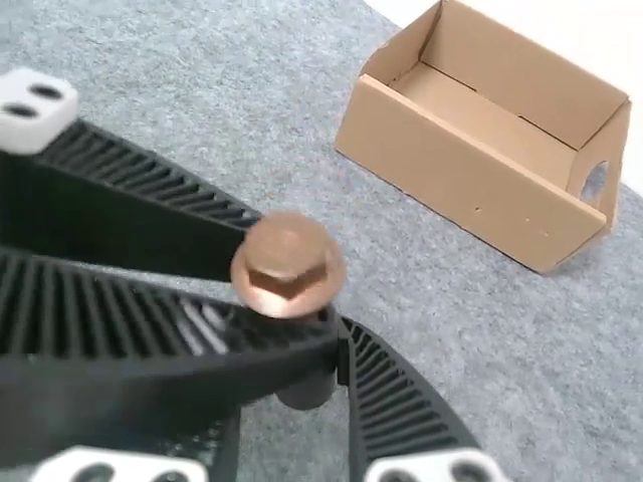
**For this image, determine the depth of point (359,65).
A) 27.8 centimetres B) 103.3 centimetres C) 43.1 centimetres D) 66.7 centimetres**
C

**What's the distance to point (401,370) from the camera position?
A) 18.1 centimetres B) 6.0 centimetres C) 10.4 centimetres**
C

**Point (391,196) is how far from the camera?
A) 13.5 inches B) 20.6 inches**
A

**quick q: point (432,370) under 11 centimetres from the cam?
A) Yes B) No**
B

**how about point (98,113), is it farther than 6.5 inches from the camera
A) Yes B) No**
A

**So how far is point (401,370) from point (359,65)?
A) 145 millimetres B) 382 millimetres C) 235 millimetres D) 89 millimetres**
B

